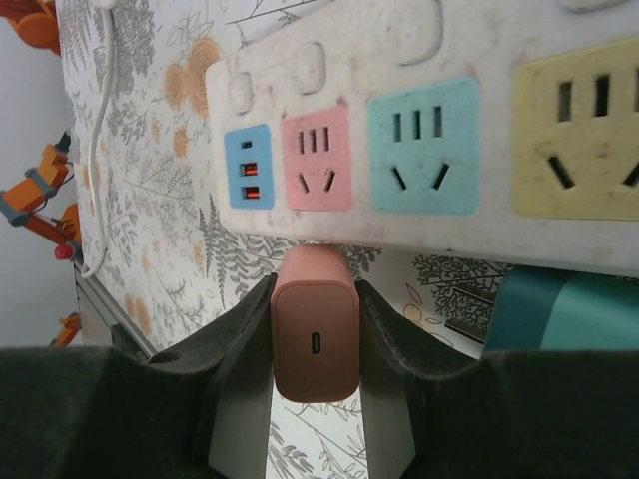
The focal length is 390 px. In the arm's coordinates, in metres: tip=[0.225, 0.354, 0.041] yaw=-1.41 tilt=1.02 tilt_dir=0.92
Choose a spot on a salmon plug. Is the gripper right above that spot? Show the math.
Salmon plug: pixel (316, 339)
Going straight down, the gripper lands at: (366, 274)
Offset right in the picture ~ 0.025 m (as if seen from straight overhead; perspective puts the point's pixel left of the landing spot)
Offset up in the picture ~ -0.005 m
Picture right, in the arm's axes = (cos(yaw), sin(yaw)) = (cos(-1.41), sin(-1.41)) = (0.160, -0.987)
Picture up, in the arm's axes = (-sin(yaw), cos(yaw)) = (0.987, 0.160)
Move = offset right * picture right + offset up * picture up = 0.025 * (0.160, -0.987) + (-0.005) * (0.987, 0.160) = (-0.001, -0.025) m
New position = tip + move = (0.225, 0.354) + (-0.001, -0.025) = (0.224, 0.329) m
Length of the move = sqrt((-0.001)**2 + (-0.025)**2) = 0.025 m
Lined up (within 0.02 m)? 0.025 >= 0.02, so no
